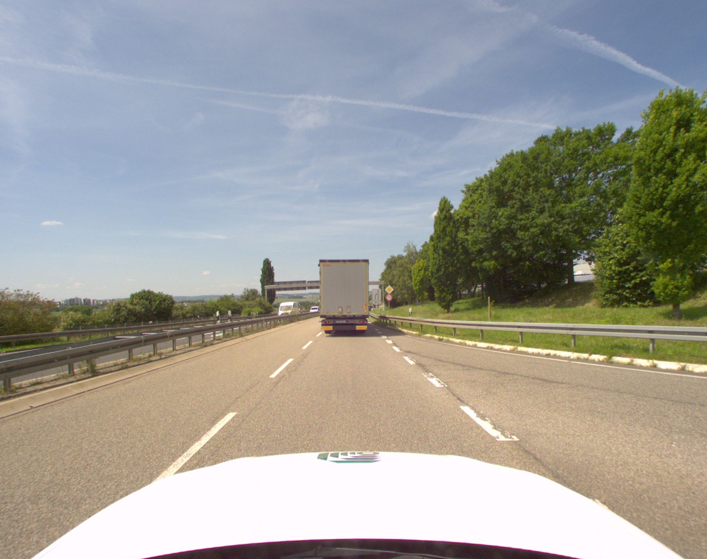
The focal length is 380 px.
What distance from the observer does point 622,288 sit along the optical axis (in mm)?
19724

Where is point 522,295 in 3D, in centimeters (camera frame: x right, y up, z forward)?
(1449, -148, 3316)

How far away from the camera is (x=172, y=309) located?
202ft

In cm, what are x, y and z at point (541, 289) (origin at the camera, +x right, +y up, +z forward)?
(1473, -87, 3043)

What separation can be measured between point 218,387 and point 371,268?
503 inches

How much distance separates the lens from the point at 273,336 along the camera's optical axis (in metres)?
20.7

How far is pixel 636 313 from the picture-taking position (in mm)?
15705

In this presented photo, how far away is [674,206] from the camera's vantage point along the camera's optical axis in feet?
41.8

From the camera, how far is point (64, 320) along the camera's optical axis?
141 feet

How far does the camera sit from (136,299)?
54750 mm

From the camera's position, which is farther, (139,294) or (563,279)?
(139,294)

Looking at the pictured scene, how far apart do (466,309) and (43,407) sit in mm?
31647

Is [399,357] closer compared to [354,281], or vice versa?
[399,357]

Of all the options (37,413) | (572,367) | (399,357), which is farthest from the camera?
(399,357)

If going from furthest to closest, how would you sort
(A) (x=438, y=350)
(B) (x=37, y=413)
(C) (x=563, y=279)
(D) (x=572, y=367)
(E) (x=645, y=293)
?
(C) (x=563, y=279)
(E) (x=645, y=293)
(A) (x=438, y=350)
(D) (x=572, y=367)
(B) (x=37, y=413)

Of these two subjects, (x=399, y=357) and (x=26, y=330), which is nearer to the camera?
(x=399, y=357)

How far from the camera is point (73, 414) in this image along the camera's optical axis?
5.41 metres

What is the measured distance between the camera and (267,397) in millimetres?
6339

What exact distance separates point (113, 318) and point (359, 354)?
4871 centimetres

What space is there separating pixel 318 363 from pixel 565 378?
5.99 meters

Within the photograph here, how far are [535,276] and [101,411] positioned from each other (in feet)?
99.8

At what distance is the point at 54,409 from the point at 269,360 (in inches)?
225

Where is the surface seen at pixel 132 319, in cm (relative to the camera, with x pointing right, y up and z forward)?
(-3103, -563, 5226)
